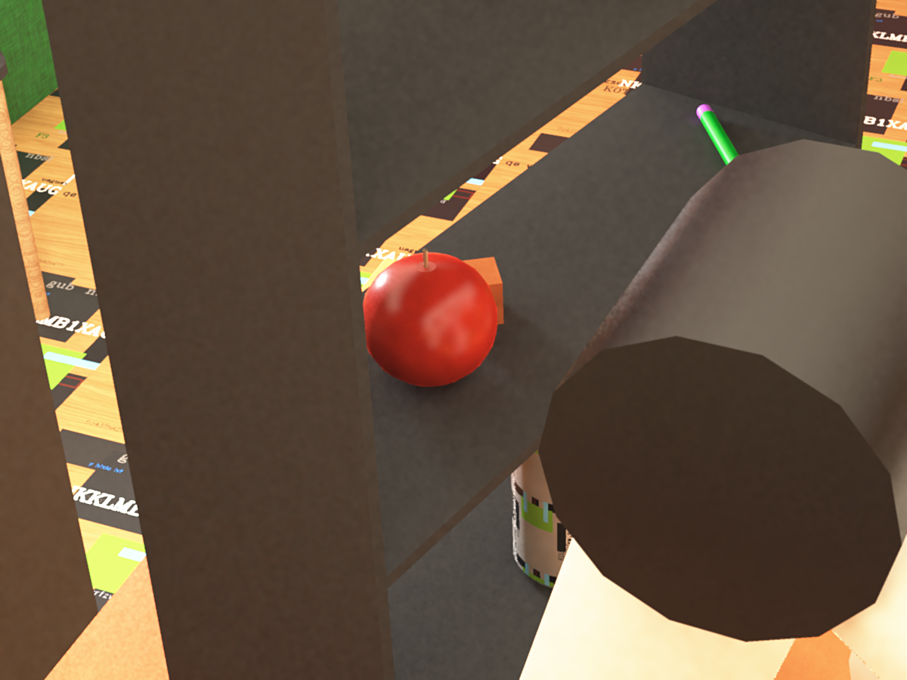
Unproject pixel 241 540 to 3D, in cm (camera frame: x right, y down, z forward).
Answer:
(-10.2, 9.7, 87.2)

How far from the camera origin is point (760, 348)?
0.423m

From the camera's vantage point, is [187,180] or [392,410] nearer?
[187,180]

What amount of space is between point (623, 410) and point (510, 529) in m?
0.679

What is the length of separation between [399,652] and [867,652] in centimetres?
59.9

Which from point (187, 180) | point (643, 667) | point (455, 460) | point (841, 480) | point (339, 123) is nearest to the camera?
point (841, 480)

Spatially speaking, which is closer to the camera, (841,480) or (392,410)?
(841,480)

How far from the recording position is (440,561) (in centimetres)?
110.0

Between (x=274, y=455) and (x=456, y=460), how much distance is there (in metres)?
0.112

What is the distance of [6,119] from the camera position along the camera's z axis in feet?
9.046

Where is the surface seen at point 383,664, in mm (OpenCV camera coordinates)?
(-33, 153, 850)

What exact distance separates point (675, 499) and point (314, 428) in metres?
0.352

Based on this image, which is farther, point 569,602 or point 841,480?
point 569,602

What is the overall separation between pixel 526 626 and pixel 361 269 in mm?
2031

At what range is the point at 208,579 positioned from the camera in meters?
0.910

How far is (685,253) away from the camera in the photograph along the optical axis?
470 mm

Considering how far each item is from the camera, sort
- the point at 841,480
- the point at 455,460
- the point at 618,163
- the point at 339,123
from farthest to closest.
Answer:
the point at 618,163, the point at 455,460, the point at 339,123, the point at 841,480

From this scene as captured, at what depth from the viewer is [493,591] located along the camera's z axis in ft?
3.529

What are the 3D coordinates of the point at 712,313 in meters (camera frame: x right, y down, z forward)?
(0.062, -0.006, 0.436)

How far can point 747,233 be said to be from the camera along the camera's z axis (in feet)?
1.524

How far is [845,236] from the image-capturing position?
464mm

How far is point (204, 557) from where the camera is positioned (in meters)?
0.901

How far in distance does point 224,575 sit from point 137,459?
0.072 metres
